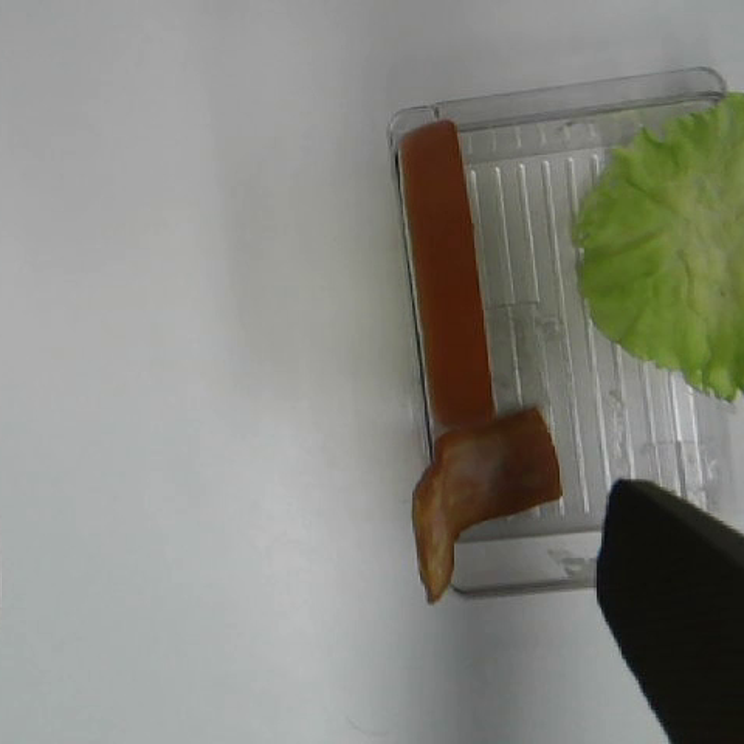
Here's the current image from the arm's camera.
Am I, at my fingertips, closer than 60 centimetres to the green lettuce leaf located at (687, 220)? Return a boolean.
True

